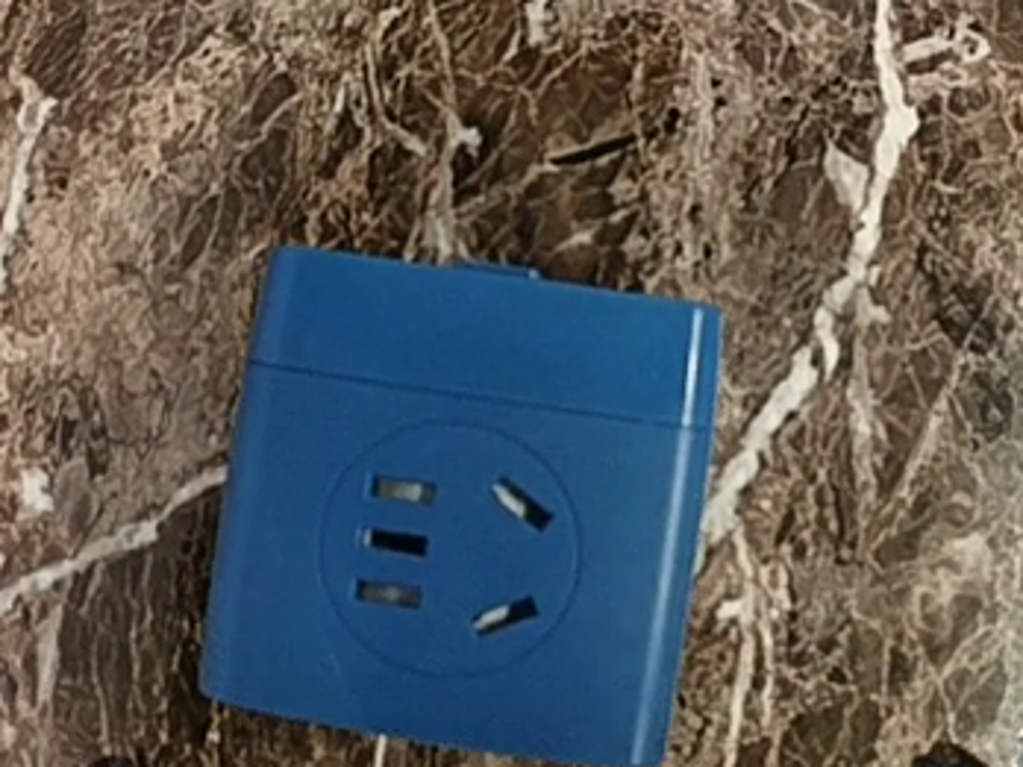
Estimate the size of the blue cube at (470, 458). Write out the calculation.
True size: about 5.8 cm
Edge pixels: (426, 741), (501, 268)
Size in the image = sqrt((501 - 426)^2 + (741 - 268)^2) = 479 px
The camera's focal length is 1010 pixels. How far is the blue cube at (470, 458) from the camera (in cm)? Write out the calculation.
Distance from the camera = focal length * true size / size in the image = 1010 * 5.8 / 479 = 12.2 cm
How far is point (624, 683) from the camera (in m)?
0.114
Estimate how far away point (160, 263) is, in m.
0.185
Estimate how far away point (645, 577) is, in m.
0.116
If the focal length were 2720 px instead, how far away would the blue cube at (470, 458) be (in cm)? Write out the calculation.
Distance from the camera = focal length * true size / size in the image = 2720 * 5.8 / 479 = 32.9 cm
